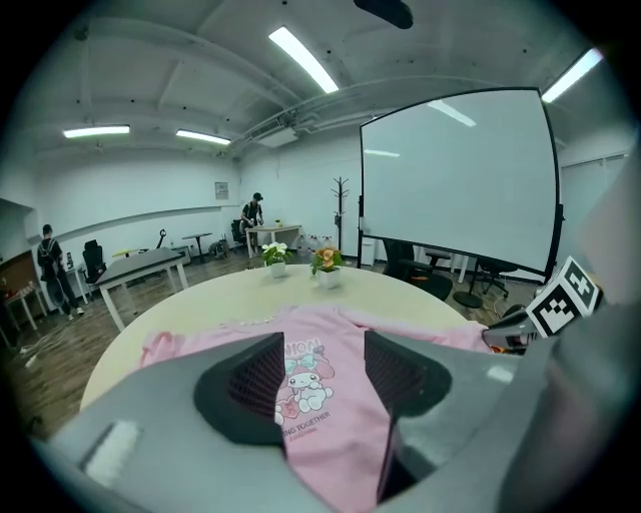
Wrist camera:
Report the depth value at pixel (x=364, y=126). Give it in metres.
0.910 metres

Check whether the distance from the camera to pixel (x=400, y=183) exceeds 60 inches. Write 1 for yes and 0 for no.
0

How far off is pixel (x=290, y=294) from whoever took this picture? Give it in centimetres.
50.1 centimetres

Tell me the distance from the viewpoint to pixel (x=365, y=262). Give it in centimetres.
297.1 centimetres

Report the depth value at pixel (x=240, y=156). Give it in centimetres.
413.0 centimetres

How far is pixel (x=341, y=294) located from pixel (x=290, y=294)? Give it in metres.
0.169 metres

